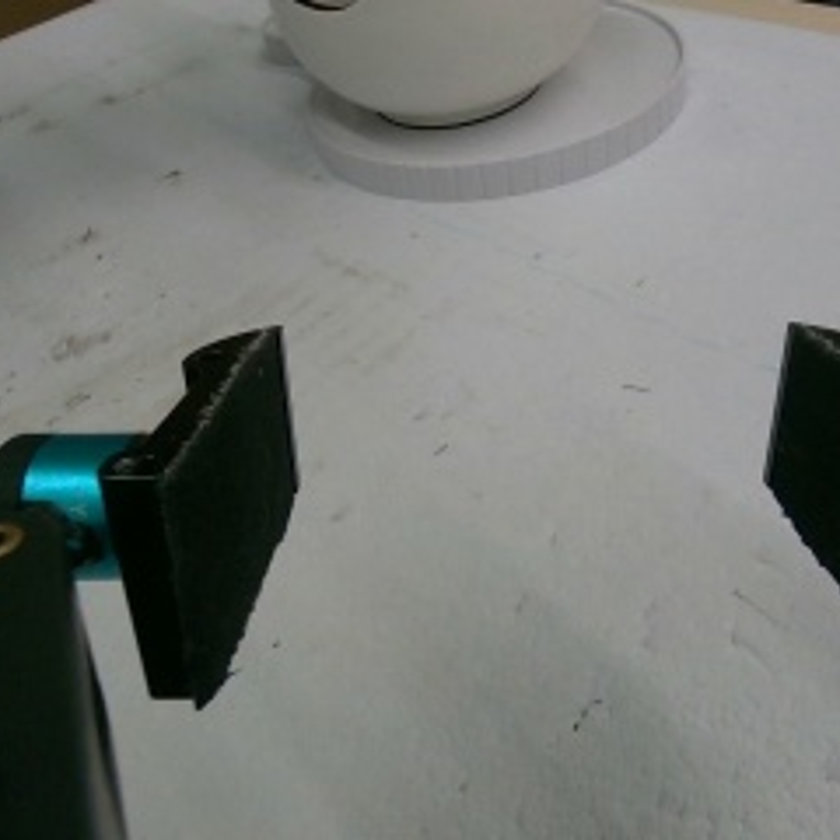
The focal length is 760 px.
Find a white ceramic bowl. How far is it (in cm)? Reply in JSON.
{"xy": [432, 61], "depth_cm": 26.2}
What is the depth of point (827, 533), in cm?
9.9
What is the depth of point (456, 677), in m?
0.160
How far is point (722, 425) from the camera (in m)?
0.194
